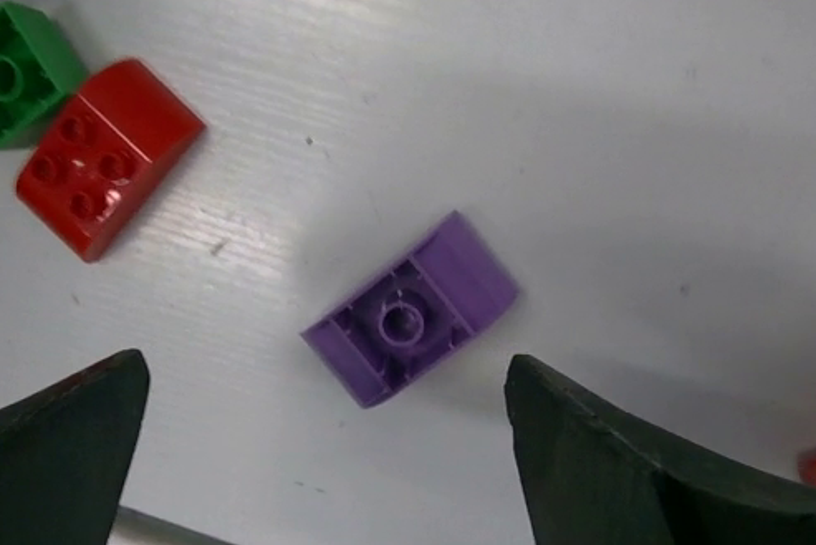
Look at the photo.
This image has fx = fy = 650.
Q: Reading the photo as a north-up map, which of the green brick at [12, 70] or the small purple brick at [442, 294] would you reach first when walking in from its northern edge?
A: The green brick.
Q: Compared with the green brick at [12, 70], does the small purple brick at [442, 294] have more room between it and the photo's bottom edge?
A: No.
